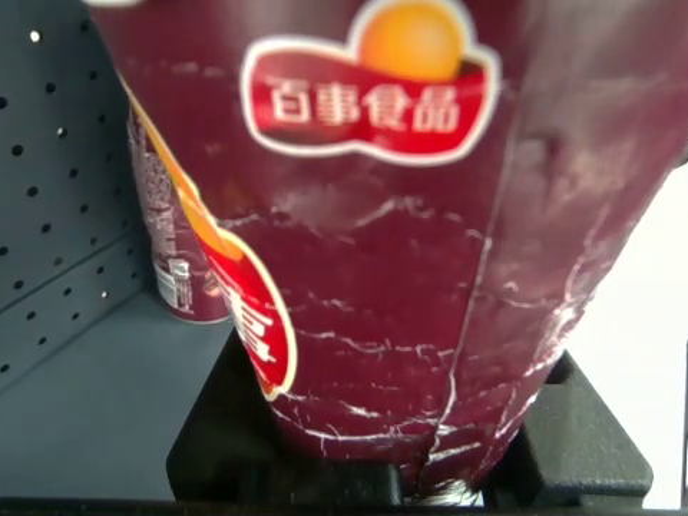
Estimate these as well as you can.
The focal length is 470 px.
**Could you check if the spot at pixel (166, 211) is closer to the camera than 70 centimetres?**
Yes

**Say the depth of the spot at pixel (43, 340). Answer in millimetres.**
297 millimetres

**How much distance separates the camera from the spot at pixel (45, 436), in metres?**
0.269 metres

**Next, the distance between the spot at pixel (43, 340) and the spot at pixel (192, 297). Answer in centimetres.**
9.5 centimetres

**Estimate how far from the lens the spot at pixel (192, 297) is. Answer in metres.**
0.329 metres

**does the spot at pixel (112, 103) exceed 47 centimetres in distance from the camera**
No

